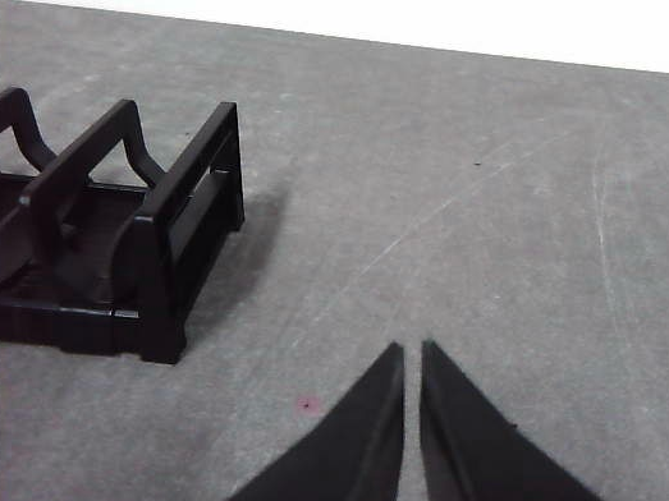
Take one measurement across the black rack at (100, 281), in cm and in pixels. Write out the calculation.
Real size ≈ 12.9 cm
Edges: (104, 353), (121, 100)
Size in the image = √((121 - 104)² + (353 - 100)²) = 254 px
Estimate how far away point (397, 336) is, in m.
0.290
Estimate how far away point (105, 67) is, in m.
0.532
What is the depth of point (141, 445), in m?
0.226
